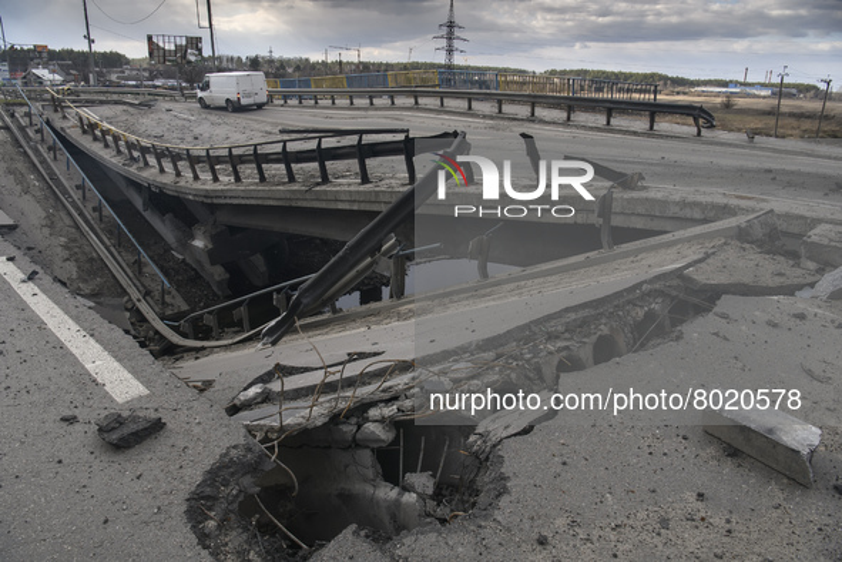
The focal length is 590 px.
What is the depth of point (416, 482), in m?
4.06
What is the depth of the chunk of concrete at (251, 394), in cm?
543.2
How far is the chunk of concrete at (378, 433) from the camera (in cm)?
451.6
